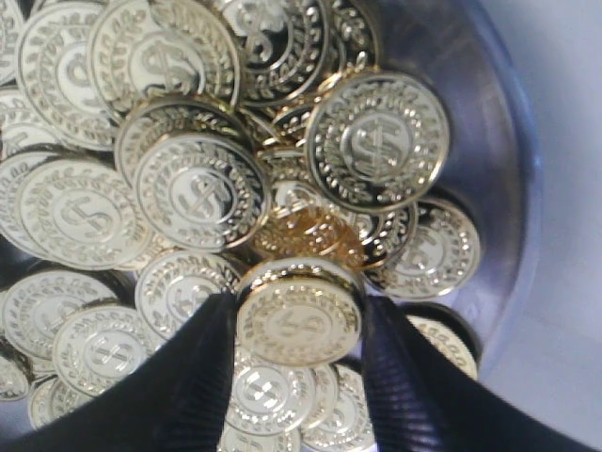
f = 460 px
Work out how far the round silver-grey metal plate at (x=489, y=180) is from the camera's viewpoint. (Use "skip" if it's out of view.)

Depth: 120 mm.

